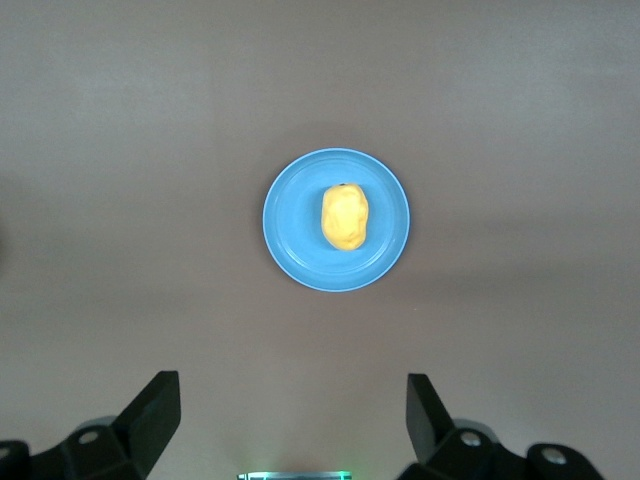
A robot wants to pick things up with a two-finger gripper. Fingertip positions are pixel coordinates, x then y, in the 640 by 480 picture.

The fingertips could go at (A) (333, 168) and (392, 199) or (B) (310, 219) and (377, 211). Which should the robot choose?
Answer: B

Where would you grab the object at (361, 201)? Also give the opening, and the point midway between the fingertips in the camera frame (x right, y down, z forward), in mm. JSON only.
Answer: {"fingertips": [[314, 215], [374, 216]], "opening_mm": 80, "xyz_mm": [29, -34, 515]}

